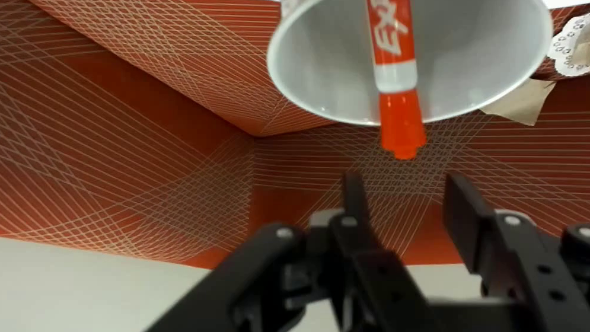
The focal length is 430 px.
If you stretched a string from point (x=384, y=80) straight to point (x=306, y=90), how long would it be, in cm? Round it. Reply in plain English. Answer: The segment joining point (x=384, y=80) and point (x=306, y=90) has a length of 3 centimeters.
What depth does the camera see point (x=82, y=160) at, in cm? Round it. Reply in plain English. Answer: Along the camera's viewing axis, point (x=82, y=160) is 77 centimeters out.
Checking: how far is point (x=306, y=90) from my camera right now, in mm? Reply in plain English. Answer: The camera is separated from point (x=306, y=90) by 176 millimeters.
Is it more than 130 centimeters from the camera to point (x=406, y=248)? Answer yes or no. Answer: no
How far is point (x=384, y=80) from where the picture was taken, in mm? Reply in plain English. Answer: From the lens, point (x=384, y=80) is about 169 millimeters away.
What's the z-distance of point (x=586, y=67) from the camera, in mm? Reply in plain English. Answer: Measured from the camera, point (x=586, y=67) is 768 millimeters away.
